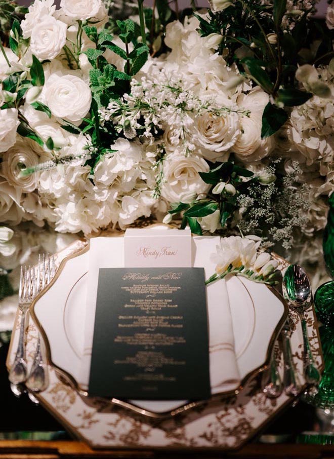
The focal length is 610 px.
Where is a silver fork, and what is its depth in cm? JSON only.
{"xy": [39, 362], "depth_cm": 64.2}
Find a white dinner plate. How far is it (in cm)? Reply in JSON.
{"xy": [72, 309], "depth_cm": 68.9}
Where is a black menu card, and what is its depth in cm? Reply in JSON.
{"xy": [150, 335], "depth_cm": 65.9}
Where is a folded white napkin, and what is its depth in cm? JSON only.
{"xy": [215, 309], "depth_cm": 68.9}
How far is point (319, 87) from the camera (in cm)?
66.5
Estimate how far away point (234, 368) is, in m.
0.625
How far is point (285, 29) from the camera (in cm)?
76.4
